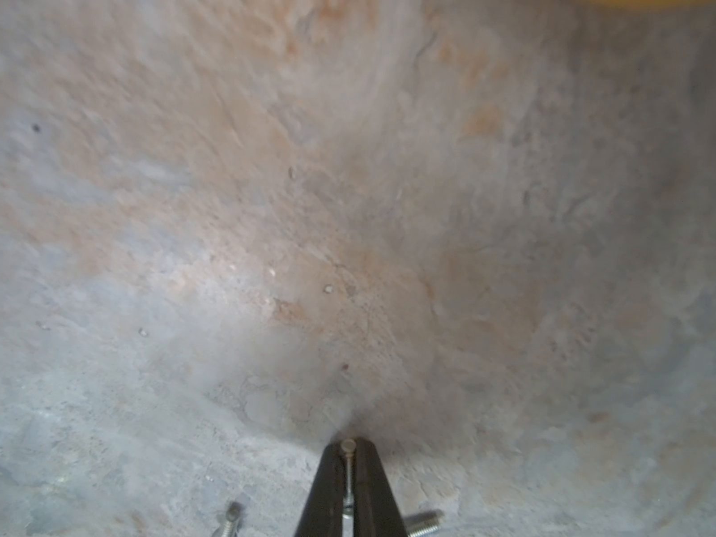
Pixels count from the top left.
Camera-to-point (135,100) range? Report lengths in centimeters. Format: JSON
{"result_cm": 6.5}

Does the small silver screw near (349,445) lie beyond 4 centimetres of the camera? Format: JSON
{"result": true}

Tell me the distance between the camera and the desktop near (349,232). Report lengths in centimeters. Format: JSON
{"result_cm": 7.3}

